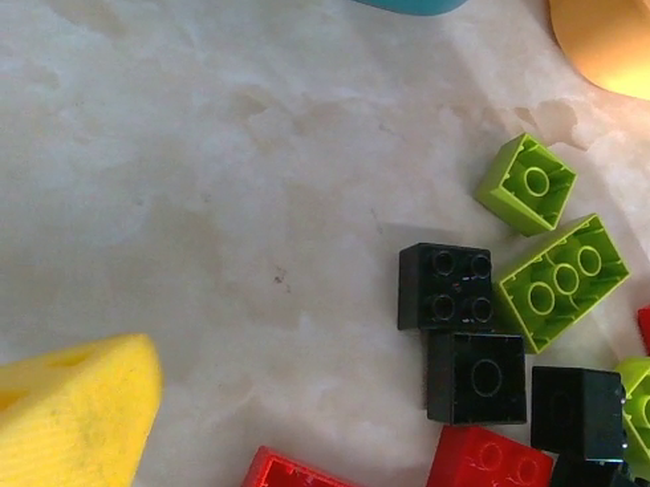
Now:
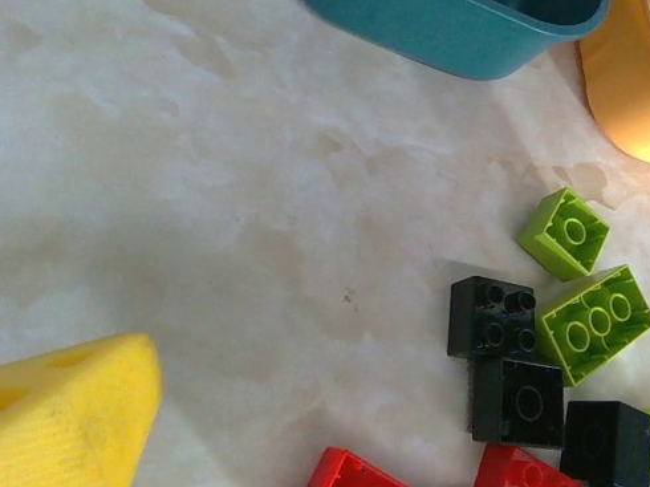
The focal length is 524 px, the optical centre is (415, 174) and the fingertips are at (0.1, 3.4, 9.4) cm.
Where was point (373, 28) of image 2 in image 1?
out of view
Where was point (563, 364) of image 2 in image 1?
[524, 330]
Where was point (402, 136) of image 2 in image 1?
[335, 88]
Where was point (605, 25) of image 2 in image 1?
out of view
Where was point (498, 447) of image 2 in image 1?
[453, 429]
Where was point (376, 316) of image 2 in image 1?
[313, 295]
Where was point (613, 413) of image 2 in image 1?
[578, 381]
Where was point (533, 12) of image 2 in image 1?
out of view
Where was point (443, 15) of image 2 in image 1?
out of view
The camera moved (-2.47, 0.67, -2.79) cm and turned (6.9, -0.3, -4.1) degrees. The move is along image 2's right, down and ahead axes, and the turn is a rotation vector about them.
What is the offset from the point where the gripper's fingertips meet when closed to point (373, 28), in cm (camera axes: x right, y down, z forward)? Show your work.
Match in image 1: out of view, so can't triangulate
Depth ≈ 24.7 cm
Right of the camera = (x - centre x) × depth / focal length = (373 - 415) × 24.7 / 524 = -2.0 cm
Down from the camera = (y - centre y) × depth / focal length = (28 - 174) × 24.7 / 524 = -6.9 cm
From the fingertips = (right, down, depth) - fingertips = (-2.0, -6.9, 24.7) - (0.1, 3.4, 9.4) = (-2.1, -10.3, 15.3) cm
Would the fingertips close on that exact spot? no
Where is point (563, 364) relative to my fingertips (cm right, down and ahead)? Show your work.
Match in image 1: (524, 330)
Lens distortion: small
Corrected for the turn = (524, 330) rotated by (-6.9, 0.3, 4.1) degrees = (518, 410)
Parallax in y = 410 - 364 = 46 px
Pixels from centre = 410 - 174 = 236 px
Depth = (focal length × move down - pixels from centre × move ahead) / parallax = (524 × 0.67 - 236 × (-2.79)) / 46 = (351.08 - (-658.44)) / 46 = 1009.52 / 46 = 21.9 cm
Right of the camera = (x - centre x) × depth / focal length = (563 - 415) × 21.9 / 524 = 6.2 cm
Down from the camera = (y - centre y) × depth / focal length = (364 - 174) × 21.9 / 524 = 7.9 cm
From the fingertips = (right, down, depth) - fingertips = (6.2, 7.9, 21.9) - (0.1, 3.4, 9.4) = (6.1, 4.5, 12.5) cm
Would the fingertips close on that exact spot? no
